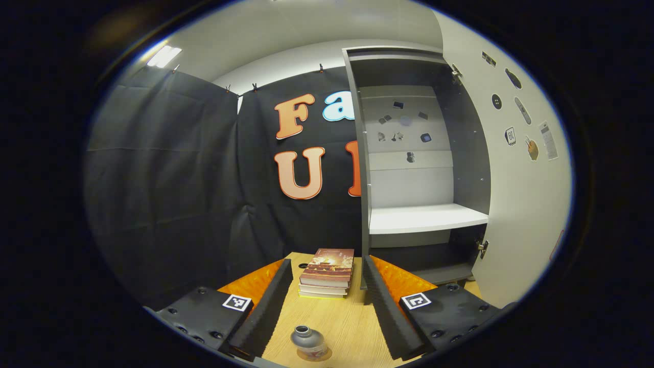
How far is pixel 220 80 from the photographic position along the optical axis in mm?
1503

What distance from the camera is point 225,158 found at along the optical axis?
0.843 m

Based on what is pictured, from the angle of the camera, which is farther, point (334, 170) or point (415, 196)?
point (334, 170)

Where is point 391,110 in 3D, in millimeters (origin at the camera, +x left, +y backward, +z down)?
(-280, -588, -371)

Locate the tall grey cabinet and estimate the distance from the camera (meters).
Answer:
(409,168), 0.576 meters

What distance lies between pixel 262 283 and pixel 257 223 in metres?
0.928

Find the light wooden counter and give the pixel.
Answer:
(342, 319)

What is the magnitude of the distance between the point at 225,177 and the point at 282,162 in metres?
0.363

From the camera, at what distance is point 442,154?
20.57 inches

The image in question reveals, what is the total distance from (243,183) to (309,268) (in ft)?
2.322

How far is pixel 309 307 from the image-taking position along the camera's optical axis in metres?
0.413

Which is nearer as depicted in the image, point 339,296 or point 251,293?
point 251,293

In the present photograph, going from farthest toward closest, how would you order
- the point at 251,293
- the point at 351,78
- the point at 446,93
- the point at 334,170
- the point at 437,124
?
the point at 334,170
the point at 437,124
the point at 446,93
the point at 351,78
the point at 251,293

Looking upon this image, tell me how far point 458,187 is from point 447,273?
1.170 feet

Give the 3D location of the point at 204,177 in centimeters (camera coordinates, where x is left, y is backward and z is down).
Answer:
(65.5, -70.6, -5.6)

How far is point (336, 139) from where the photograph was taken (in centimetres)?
78.6

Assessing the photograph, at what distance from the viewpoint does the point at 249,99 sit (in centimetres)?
96.4

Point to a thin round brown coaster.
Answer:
[327, 353]

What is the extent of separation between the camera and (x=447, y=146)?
1.683 ft

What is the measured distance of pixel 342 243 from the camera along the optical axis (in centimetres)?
82.7
